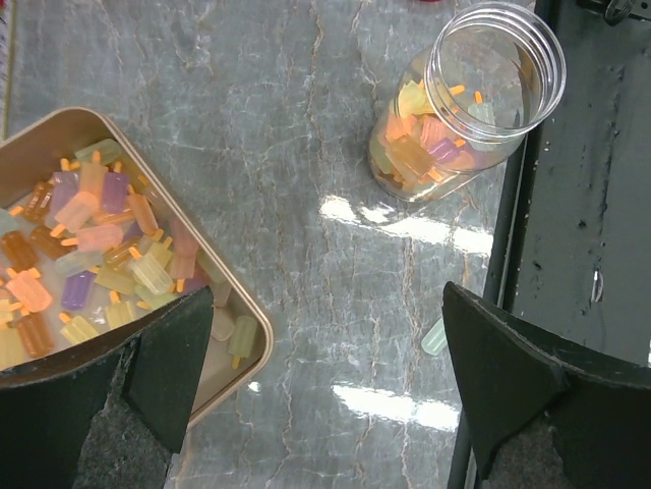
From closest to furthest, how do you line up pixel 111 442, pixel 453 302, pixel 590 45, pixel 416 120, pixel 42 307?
pixel 111 442 < pixel 453 302 < pixel 416 120 < pixel 42 307 < pixel 590 45

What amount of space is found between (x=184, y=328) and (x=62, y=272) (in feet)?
0.618

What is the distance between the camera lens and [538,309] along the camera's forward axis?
299 mm

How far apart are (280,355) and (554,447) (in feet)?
0.713

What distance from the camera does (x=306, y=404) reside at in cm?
27.3

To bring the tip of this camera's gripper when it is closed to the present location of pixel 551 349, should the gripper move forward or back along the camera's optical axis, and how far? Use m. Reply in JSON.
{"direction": "back", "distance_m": 0.061}

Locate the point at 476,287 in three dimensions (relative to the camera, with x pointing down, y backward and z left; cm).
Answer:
(3.1, -29.6, -10.8)

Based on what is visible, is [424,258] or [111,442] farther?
[424,258]

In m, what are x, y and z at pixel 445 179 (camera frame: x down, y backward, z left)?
(-0.039, -0.235, -0.067)

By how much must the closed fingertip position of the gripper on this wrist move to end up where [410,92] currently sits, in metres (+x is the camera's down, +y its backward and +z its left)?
(-0.098, -0.056, -0.042)

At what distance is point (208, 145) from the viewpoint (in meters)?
0.285

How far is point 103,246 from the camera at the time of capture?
261 millimetres

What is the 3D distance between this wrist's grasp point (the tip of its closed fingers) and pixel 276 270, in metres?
0.137

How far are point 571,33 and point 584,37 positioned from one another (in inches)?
0.46

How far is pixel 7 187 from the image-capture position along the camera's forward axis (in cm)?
24.6

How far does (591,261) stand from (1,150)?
0.398 meters

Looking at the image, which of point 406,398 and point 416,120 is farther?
point 406,398

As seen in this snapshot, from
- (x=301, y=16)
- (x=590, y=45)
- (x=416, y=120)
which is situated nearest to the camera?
(x=416, y=120)

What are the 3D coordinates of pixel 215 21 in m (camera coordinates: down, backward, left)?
(-0.167, -0.296, 0.087)

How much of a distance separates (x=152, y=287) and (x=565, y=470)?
0.243 metres

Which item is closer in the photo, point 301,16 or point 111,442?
point 111,442

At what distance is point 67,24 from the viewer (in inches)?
11.13

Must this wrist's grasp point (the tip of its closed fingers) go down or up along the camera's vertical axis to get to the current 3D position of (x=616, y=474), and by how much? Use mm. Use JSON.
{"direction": "down", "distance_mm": 18}

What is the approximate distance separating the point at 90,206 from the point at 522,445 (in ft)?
0.886

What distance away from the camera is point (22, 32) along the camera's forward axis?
279mm

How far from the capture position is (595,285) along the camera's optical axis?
0.304 m

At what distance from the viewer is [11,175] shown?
0.239 metres
